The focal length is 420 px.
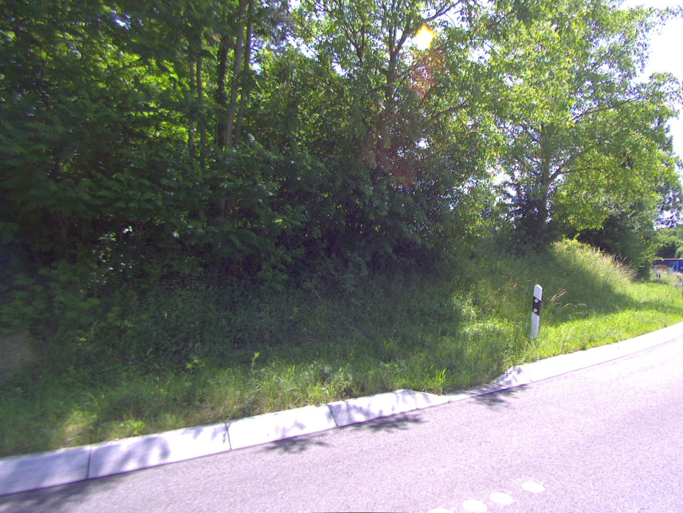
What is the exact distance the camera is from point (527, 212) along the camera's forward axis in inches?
655

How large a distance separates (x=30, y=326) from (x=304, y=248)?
4.83 m

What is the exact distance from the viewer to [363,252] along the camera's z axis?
9040 mm

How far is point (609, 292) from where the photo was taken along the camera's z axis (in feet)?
53.1

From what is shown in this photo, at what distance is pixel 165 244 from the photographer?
7.66 meters

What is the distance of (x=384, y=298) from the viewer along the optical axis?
932 centimetres

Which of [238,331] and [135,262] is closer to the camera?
[238,331]

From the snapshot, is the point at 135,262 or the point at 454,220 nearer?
the point at 135,262

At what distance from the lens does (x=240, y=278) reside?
8351mm

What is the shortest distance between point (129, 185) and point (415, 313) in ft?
19.2

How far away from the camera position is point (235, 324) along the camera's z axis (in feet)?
23.4

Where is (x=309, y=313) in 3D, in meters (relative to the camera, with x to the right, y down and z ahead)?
(-0.60, 1.04, 8.05)

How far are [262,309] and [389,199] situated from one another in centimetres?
343

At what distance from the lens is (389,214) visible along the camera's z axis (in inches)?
368

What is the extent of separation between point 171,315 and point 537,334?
6053 millimetres

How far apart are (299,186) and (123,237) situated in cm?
362

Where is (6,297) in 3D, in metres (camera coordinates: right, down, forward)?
(-4.93, 0.58, 6.46)

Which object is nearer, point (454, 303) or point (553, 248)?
point (454, 303)

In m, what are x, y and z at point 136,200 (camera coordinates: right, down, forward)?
(-3.03, -0.80, 6.41)

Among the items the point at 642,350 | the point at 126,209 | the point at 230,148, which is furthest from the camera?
the point at 642,350

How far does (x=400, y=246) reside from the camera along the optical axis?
41.7 feet

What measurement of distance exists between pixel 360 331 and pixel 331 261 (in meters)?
1.67

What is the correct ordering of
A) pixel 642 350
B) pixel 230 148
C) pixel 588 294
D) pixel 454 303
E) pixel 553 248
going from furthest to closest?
pixel 553 248 → pixel 588 294 → pixel 454 303 → pixel 642 350 → pixel 230 148
